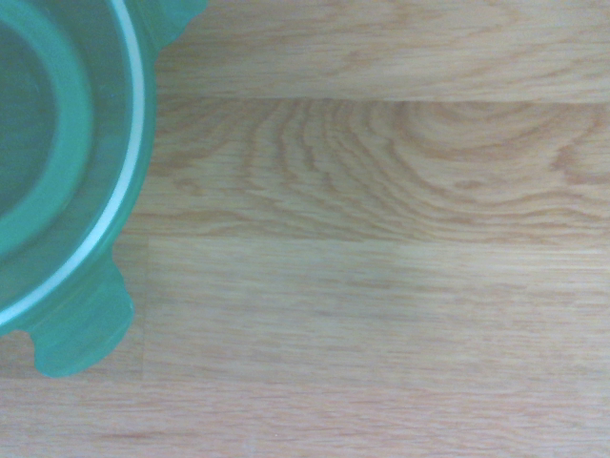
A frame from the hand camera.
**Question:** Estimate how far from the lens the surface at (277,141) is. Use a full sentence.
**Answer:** The depth of the surface at (277,141) is 18.2 cm.

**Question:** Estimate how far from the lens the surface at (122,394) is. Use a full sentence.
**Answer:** The camera depth at the surface at (122,394) is 18.1 cm.

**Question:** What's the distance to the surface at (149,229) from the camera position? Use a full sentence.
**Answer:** The estimated depth of the surface at (149,229) from the camera is 18.2 cm.

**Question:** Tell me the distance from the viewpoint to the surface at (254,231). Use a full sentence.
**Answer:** Looking through the camera, the surface at (254,231) is about 18.2 cm away.

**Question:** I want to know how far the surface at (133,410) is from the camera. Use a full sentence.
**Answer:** Seen from the camera, the surface at (133,410) lies at a depth of 18.1 cm.

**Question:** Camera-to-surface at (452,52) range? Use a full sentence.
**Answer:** The surface at (452,52) has a depth from the camera of 18.2 cm.

